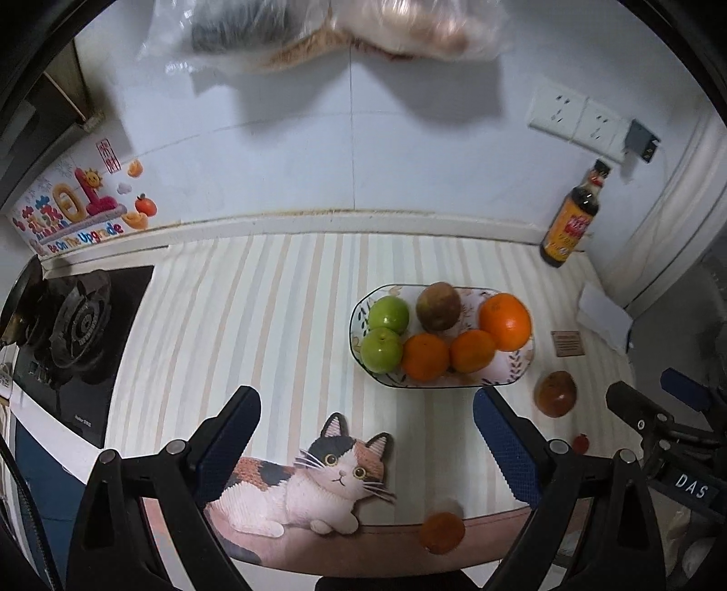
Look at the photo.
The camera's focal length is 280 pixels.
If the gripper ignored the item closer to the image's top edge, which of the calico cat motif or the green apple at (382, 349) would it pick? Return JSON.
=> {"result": "the calico cat motif"}
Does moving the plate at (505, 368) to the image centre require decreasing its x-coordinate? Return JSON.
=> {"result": "yes"}
